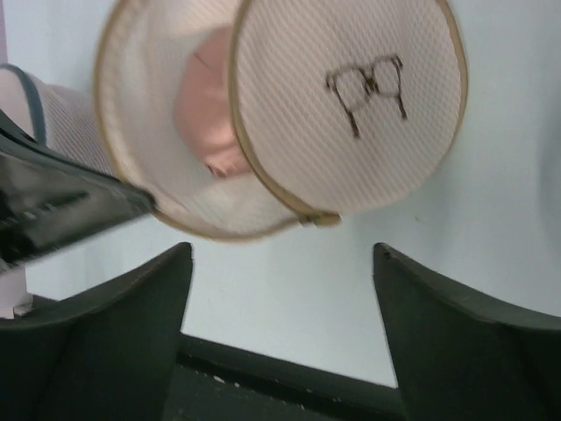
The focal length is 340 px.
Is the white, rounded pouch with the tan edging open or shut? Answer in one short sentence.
The pouch is open.

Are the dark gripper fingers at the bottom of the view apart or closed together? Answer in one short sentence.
The gripper is open, with a wide gap between its fingers.

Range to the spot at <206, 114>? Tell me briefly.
Roughly 8.3 in.

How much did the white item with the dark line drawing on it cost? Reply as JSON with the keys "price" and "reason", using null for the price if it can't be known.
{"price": null, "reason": "The photo doesn't show what the item cost."}

